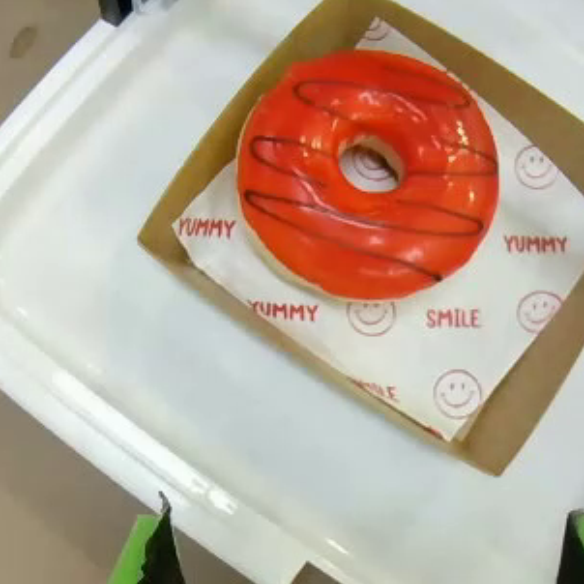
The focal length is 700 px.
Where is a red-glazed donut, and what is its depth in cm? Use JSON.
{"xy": [350, 242], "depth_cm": 22.4}
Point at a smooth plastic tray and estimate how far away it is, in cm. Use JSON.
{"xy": [287, 476], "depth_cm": 24.2}
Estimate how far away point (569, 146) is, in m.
0.255
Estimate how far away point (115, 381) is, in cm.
23.8
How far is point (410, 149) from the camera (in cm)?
23.1
